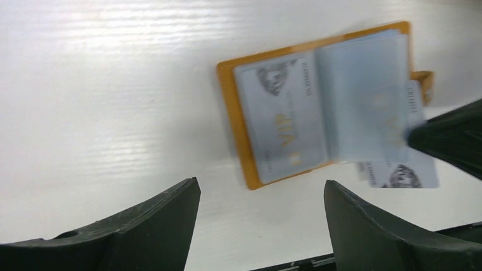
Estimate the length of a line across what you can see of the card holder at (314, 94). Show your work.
Real size: about 17.2 cm
Edge pixels: (233, 129), (431, 85)
Apparent size = sqrt((431 - 233)^2 + (129 - 85)^2) = 203 px
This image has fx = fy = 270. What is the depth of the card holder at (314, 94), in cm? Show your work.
Depth = focal length * real size / apparent size = 270 * 17.2 / 203 = 22.9 cm
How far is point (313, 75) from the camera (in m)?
0.211
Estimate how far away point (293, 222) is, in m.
0.262
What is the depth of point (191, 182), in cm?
13.6
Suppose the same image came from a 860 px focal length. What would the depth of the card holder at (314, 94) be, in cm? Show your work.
Depth = focal length * real size / apparent size = 860 * 17.2 / 203 = 72.9 cm
